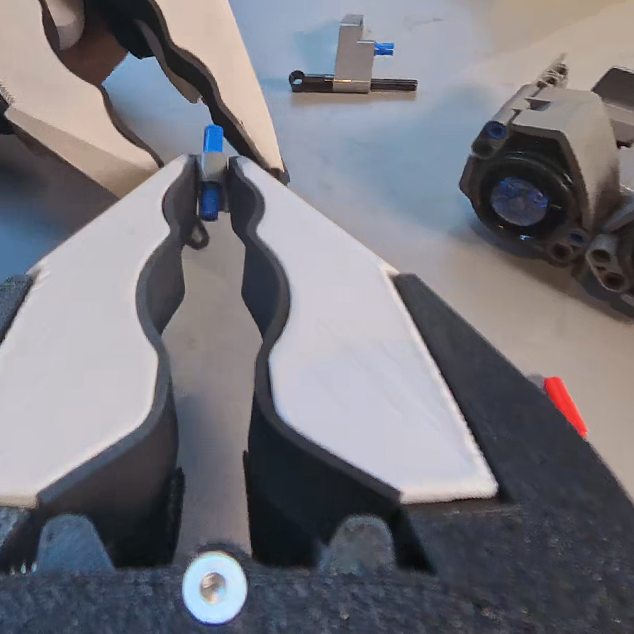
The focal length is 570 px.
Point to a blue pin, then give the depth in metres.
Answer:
[210, 184], 0.133 metres

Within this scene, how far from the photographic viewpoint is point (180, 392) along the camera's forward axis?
7.41 inches

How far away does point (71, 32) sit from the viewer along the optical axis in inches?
6.95

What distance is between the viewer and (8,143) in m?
0.247

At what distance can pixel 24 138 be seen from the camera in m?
0.144

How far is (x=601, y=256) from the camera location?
0.594 ft

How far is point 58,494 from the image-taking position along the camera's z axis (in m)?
0.064

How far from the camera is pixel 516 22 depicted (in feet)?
0.840
